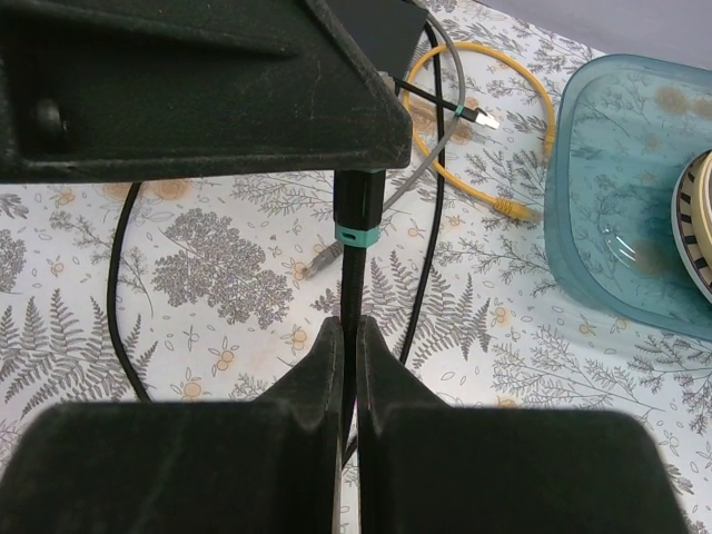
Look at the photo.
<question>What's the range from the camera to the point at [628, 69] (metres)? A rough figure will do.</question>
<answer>0.39 m</answer>
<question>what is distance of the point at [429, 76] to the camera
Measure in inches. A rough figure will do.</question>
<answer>18 in</answer>
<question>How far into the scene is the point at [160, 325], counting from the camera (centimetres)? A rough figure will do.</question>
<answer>36 cm</answer>
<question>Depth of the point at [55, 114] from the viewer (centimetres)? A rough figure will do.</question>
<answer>7 cm</answer>
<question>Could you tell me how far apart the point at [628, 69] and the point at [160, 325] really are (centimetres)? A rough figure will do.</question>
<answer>47 cm</answer>
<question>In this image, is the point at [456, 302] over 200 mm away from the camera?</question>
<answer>Yes</answer>
